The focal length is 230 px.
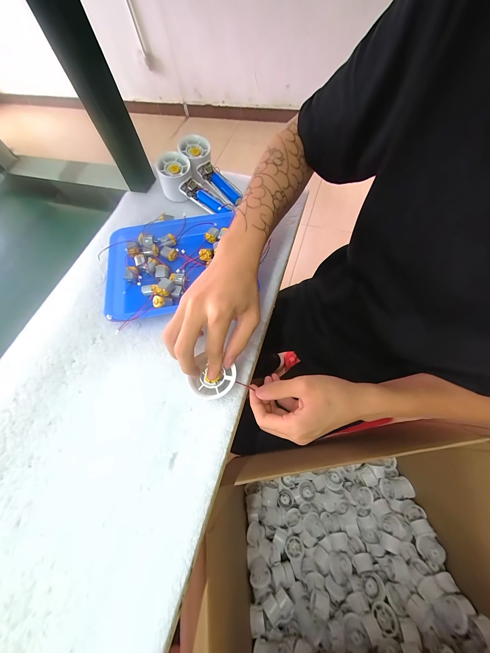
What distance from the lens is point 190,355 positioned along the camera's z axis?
0.241 m

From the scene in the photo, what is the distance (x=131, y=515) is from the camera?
0.810 ft

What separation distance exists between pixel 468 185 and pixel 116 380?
0.466 meters

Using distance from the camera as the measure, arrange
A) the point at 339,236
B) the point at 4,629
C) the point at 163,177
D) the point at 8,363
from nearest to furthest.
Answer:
the point at 4,629 < the point at 8,363 < the point at 163,177 < the point at 339,236

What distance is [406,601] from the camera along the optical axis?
585 millimetres

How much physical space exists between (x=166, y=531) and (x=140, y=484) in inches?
2.13

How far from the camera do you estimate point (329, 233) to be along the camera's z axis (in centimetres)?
136.4

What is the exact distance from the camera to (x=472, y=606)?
1.781ft

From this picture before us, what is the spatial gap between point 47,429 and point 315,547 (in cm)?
84.4

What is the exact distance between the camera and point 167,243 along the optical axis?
1.251 ft

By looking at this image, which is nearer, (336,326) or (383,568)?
(336,326)

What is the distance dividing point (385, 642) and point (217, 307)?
922 millimetres

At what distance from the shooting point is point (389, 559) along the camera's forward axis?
0.642 metres

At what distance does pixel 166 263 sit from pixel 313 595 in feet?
3.178

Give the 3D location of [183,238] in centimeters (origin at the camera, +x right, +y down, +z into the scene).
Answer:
(-10.7, -15.2, 40.3)

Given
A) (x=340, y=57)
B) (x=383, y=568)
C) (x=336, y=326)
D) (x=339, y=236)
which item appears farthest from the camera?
(x=340, y=57)

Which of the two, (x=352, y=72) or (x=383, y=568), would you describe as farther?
(x=383, y=568)

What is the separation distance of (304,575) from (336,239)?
4.928 feet

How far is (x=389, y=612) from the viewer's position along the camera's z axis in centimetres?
60.2

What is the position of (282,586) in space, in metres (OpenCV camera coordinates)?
(0.106, 0.743, 0.663)

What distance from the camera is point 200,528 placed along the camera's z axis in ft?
0.802

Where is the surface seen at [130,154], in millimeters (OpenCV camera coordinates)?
(-211, -317, 429)
